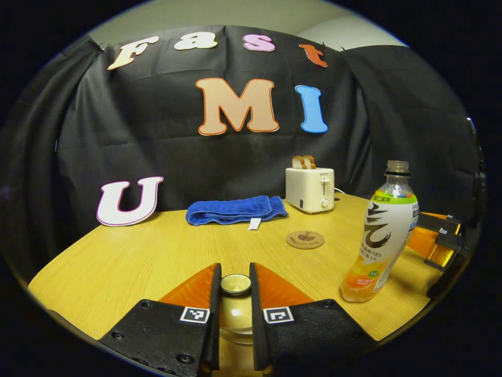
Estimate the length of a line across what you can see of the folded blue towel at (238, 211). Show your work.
True size ≈ 36.6 cm
Edges: (185, 216), (284, 207)
Size in the image = sqrt((284 - 185)^2 + (216 - 207)^2) = 99 px
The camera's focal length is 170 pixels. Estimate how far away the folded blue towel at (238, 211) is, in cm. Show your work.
Depth = focal length * true size / size in the image = 170 * 36.6 / 99 = 62.8 cm
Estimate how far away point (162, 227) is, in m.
0.502
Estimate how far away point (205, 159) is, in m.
0.722
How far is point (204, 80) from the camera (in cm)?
58.1
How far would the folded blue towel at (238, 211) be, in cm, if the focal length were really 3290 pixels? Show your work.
Depth = focal length * true size / size in the image = 3290 * 36.6 / 99 = 1216.3 cm
